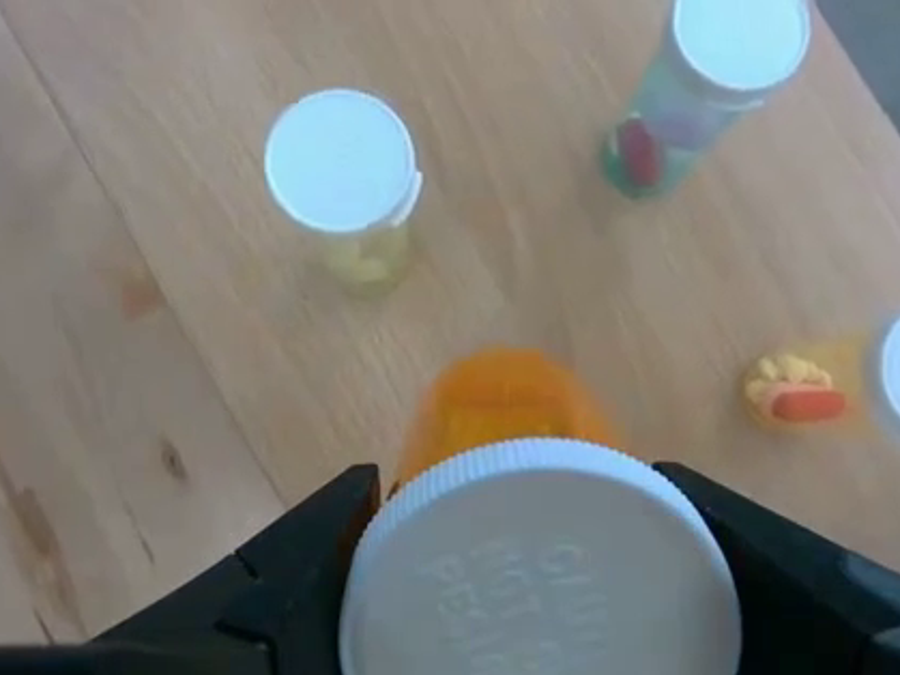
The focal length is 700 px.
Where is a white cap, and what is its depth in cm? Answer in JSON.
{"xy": [540, 613], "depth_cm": 7.2}
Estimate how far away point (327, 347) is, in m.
0.178
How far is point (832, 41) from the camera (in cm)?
19.2
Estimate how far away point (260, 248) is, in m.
0.179
